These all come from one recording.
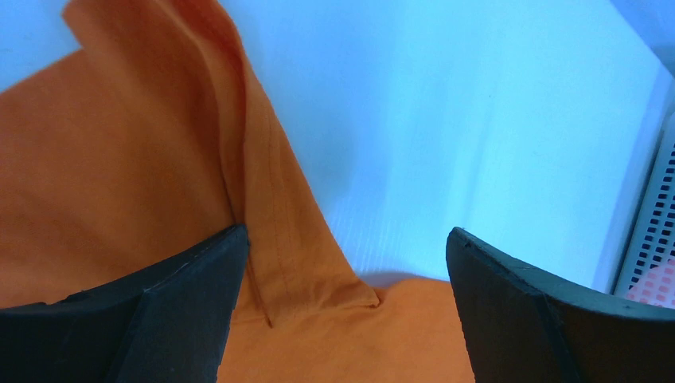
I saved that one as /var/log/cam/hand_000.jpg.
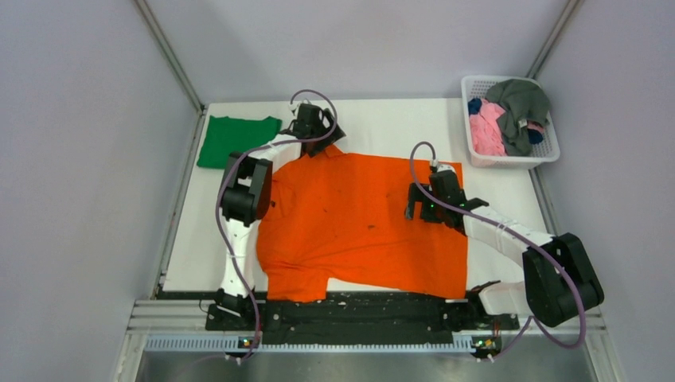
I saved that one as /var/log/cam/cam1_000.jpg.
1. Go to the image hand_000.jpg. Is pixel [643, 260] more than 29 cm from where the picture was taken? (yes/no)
Yes.
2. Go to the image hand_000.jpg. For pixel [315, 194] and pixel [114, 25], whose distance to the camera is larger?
pixel [315, 194]
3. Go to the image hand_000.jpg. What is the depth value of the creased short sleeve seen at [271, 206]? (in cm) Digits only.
15.5
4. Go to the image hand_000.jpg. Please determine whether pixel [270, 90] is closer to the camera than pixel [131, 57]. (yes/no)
No.
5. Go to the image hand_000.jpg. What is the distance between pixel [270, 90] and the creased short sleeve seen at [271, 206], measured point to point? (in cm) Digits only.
5.2
